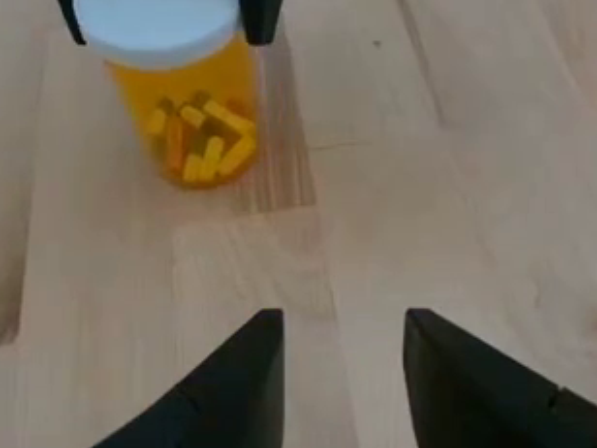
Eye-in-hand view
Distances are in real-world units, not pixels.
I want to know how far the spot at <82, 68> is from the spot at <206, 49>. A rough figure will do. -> approx. 4 in
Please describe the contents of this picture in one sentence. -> An orange pill bottle with a pale lid, containing yellow and orange capsules, is seen at the upper left against a light wooden surface, with dark gripper fingers visible at the top and bottom edges.
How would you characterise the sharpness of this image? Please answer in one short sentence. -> The image is somewhat soft and lacks fine detail.
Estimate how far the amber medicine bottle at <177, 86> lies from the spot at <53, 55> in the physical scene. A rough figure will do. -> approx. 4 in
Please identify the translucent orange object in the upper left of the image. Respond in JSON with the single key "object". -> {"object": "pill bottle"}
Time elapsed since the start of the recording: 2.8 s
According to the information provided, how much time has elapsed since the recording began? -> 2.8 seconds
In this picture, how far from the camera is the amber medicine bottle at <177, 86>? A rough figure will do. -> approx. 6 in
